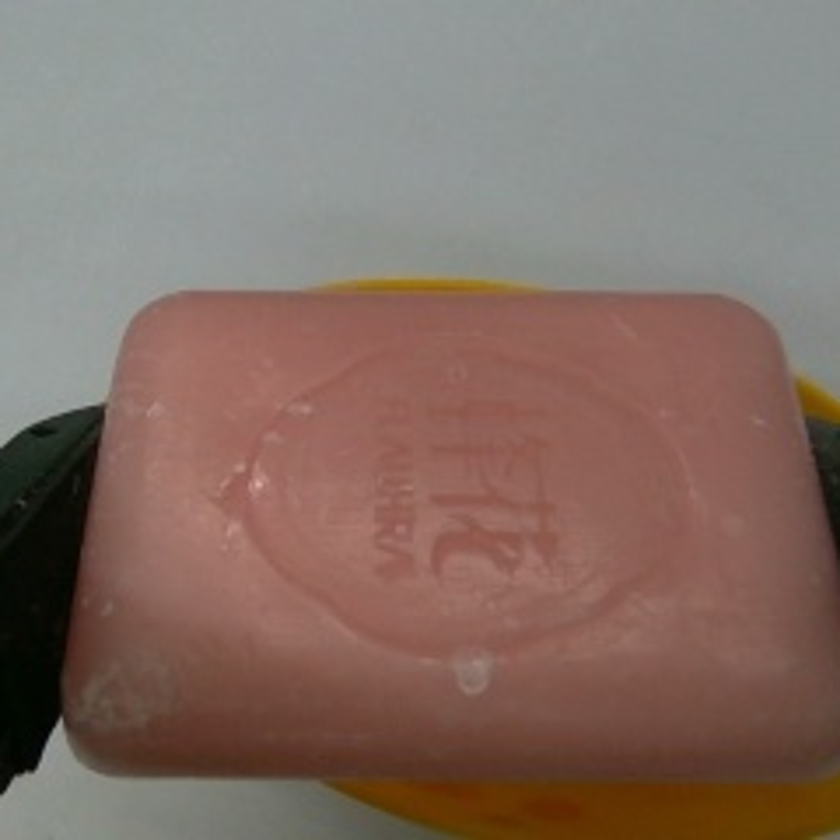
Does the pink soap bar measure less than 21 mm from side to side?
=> No.
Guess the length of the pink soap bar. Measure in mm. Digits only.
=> 75
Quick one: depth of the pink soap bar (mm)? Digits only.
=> 73
